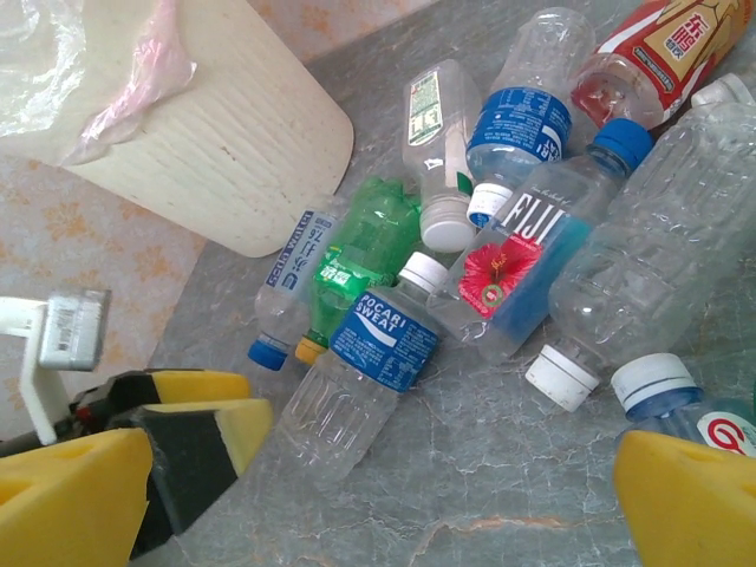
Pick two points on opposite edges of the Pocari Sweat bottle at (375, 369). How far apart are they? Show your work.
Real size ~ 6.0 cm
Endpoints: (331, 340), (406, 390)
Size in pixels = sqrt((406 - 331)**2 + (390 - 340)**2) = 90 px
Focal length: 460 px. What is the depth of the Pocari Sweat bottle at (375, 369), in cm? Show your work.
Depth = focal length * real size / size in pixels = 460 * 6.0 / 90 = 30.7 cm
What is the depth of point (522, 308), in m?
0.258
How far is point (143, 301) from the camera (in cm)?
69.0
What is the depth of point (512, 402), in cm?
27.8
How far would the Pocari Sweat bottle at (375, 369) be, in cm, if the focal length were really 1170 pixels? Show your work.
Depth = focal length * real size / size in pixels = 1170 * 6.0 / 90 = 78.0 cm
